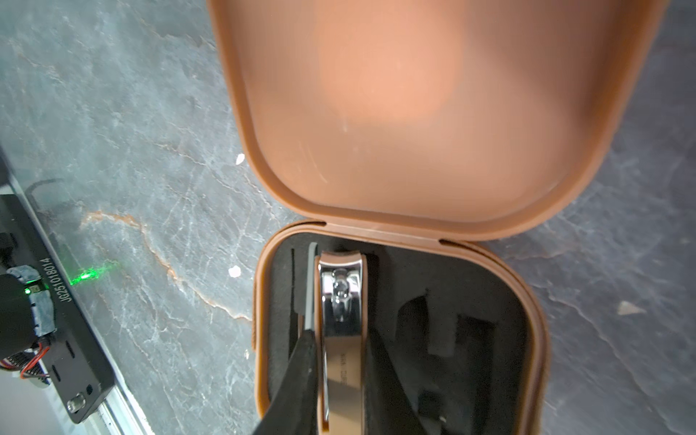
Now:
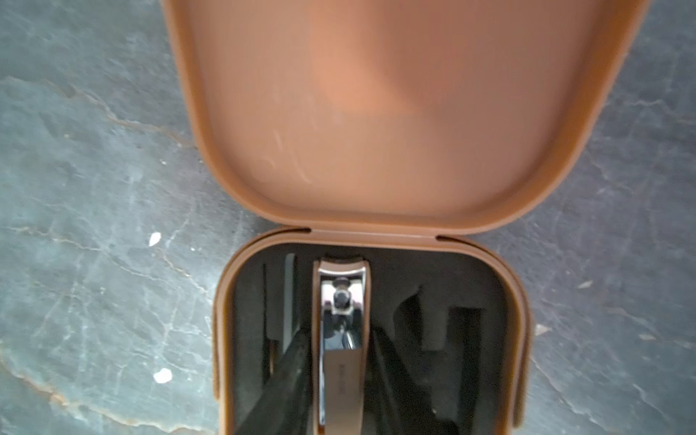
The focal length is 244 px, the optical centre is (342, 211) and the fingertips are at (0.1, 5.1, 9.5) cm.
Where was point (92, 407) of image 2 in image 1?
[189, 284]
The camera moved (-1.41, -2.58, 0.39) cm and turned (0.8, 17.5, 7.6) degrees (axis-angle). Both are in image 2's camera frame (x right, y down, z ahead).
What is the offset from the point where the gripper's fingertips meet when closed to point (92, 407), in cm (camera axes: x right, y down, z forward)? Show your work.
In image 1: (189, 284)
Lens distortion: small, but non-square pixels can throw off triangulation
Estimated depth ≈ 11.5 cm
Right of the camera ≈ -11.8 cm
Down from the camera ≈ 8.6 cm
From the fingertips = (right, down, depth) − fingertips = (-11.8, 8.6, 11.5) − (0.1, 5.1, 9.5) = (-11.9, 3.5, 2.0) cm
Between the fingers? no
